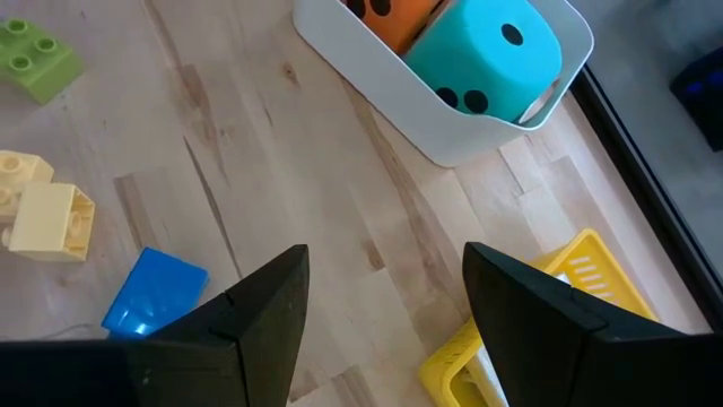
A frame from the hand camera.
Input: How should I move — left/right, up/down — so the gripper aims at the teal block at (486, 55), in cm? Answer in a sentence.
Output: The offset is 6.4 centimetres to the right and 6.0 centimetres up.
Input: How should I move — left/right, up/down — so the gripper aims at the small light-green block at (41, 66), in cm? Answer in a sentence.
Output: The offset is 18.0 centimetres to the left and 5.5 centimetres up.
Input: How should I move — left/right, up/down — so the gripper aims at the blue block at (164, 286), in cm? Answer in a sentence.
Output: The offset is 10.2 centimetres to the left and 4.1 centimetres down.
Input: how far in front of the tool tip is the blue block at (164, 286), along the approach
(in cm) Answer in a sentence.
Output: That'd be 5.0 centimetres.
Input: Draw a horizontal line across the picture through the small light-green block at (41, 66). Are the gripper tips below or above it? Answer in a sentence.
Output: In the picture, the gripper tips are below the small light-green block at (41, 66).
